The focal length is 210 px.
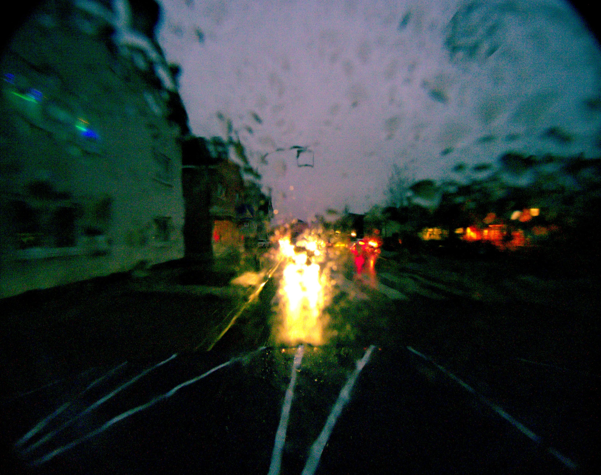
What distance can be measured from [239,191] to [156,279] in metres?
15.2

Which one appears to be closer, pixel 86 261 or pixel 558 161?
pixel 86 261

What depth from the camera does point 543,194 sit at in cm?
2339

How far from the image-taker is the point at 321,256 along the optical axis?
62.0ft

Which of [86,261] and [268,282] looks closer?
[86,261]

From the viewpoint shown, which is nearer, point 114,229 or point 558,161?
point 114,229

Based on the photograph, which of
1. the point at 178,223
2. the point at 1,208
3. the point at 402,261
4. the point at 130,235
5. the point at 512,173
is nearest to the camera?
the point at 1,208

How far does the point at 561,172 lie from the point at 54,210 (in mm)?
40355

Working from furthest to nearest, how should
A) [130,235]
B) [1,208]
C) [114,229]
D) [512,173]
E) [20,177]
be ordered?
[512,173]
[130,235]
[114,229]
[20,177]
[1,208]

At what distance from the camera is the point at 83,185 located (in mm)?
5505

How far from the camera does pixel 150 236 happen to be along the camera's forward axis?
326 inches

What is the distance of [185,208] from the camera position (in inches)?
595

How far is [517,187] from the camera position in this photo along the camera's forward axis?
2628 centimetres

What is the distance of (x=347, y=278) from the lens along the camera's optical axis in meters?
8.77

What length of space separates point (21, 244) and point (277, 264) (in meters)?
10.1

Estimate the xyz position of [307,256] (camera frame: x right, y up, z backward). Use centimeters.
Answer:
(44, -125, -1558)

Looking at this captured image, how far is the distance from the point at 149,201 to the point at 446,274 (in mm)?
12778

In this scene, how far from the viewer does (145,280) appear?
749cm

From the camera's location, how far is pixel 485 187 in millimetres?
30210

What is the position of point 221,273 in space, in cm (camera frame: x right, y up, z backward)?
(-364, -152, -954)

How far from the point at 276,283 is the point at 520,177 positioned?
34.3m

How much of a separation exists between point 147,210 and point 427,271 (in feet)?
41.0

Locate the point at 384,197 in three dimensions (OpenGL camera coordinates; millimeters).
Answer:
(5604, 2872, -14333)
